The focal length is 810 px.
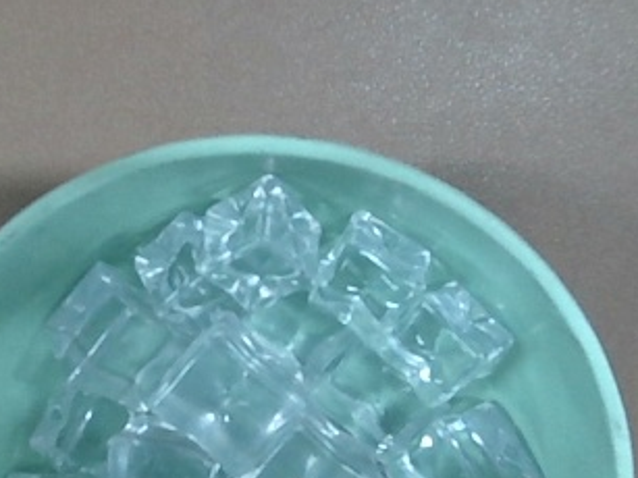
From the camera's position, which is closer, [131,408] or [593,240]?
[131,408]

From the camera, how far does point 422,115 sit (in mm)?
184

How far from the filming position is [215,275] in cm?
15.9

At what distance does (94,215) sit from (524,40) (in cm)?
10.2

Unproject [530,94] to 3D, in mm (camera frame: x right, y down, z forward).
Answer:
(47, -32, 183)

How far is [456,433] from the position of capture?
0.533 feet

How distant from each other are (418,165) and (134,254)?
0.223 feet

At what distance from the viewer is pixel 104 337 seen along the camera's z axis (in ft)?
0.52

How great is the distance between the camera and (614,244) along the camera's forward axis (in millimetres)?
187

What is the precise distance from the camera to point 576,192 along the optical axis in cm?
18.6

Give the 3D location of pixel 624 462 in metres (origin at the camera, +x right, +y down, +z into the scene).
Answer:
(0.052, 0.038, 0.137)

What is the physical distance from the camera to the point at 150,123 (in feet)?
0.60

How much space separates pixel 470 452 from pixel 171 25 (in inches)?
4.43

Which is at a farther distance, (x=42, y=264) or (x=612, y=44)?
(x=612, y=44)

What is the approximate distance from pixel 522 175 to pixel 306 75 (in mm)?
54

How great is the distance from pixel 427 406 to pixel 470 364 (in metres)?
0.01

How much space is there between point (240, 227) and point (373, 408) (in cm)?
4.8

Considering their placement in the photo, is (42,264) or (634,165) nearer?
(42,264)

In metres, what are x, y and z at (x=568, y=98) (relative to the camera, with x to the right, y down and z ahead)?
(0.055, -0.031, 0.183)

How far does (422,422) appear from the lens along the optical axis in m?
0.16

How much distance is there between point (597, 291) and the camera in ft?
0.62
